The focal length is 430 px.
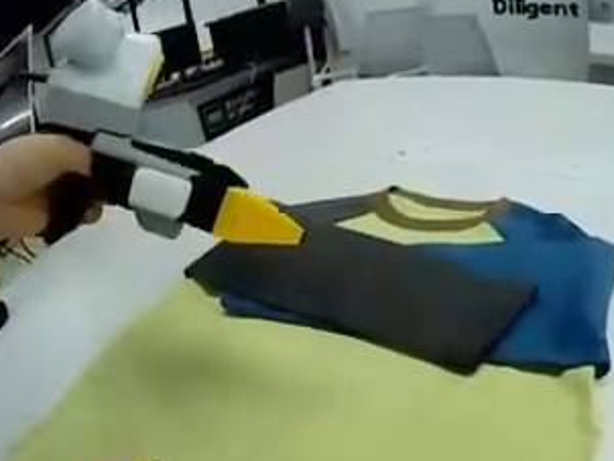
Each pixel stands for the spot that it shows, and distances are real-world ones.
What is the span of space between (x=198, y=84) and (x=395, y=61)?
3.652 ft

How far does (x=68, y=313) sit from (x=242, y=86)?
84.59 inches

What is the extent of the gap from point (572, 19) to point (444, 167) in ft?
7.590

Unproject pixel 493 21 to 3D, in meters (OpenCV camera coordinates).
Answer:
(1.056, -1.333, 2.239)

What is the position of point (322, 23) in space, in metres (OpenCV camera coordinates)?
(0.037, -1.301, 2.474)

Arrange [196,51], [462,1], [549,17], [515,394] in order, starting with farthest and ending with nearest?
[196,51] → [462,1] → [549,17] → [515,394]

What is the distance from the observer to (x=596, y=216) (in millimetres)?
337

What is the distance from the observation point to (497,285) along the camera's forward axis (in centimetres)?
27.9

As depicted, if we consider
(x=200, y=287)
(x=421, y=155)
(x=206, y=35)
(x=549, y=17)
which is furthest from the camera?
(x=206, y=35)

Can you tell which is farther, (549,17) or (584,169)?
(549,17)

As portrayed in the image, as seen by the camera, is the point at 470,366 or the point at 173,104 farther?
the point at 173,104

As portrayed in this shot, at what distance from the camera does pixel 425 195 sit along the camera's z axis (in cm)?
42.8

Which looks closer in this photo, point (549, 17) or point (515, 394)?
point (515, 394)

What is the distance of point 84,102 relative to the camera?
0.217m

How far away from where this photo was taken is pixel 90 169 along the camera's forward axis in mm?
228

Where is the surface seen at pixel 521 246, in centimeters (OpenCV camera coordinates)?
(17.0, 1.0, 31.2)

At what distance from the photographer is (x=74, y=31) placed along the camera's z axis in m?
0.199

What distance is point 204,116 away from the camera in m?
2.230

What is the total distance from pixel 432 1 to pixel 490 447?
271.0 cm

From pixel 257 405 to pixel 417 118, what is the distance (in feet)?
1.954

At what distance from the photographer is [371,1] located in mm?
2302

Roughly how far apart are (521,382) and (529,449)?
0.150 feet

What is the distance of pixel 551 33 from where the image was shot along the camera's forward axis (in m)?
2.066
